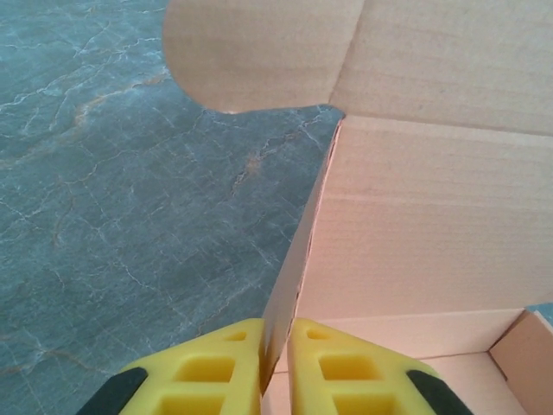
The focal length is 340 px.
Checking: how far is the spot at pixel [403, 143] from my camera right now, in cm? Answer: I'd estimate 7.8 centimeters.
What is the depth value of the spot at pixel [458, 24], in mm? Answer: 60 millimeters from the camera.
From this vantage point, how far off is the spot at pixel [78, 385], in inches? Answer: 5.6 inches.
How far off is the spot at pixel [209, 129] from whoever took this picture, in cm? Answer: 24.2 centimeters from the camera.
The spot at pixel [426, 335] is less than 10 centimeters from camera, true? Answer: no
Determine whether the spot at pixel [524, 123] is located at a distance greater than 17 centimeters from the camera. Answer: no
